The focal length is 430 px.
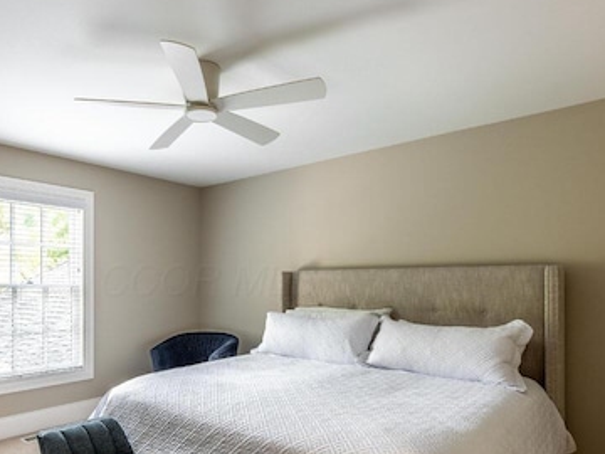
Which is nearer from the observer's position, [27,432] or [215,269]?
[27,432]

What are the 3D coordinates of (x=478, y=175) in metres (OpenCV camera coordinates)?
(1.20, -0.33, 3.56)

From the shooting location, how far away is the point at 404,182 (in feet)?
12.6

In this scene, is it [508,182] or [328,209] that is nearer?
[508,182]

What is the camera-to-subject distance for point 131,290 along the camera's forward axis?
414 cm

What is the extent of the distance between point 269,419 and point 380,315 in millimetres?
1818

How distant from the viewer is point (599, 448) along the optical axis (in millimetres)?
2984

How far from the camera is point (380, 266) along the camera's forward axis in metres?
3.84

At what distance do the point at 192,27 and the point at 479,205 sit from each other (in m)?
2.44

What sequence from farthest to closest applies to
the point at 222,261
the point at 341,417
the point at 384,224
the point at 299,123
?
the point at 222,261 > the point at 384,224 > the point at 299,123 > the point at 341,417

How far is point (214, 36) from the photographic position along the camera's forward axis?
81.2 inches

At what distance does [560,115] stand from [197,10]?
99.6 inches

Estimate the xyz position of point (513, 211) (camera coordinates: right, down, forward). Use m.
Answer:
(1.39, -0.07, 3.42)

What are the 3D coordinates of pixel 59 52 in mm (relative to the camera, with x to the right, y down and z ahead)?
(-1206, -859, 2053)

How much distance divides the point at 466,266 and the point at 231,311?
92.0 inches

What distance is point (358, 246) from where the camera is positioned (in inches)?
157

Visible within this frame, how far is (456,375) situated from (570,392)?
888 mm

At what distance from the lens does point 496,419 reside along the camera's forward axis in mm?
2061

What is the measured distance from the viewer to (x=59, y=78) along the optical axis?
2282 millimetres

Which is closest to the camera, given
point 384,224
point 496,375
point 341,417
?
point 341,417

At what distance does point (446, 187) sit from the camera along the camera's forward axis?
12.0 feet

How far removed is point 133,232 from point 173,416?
2.66m
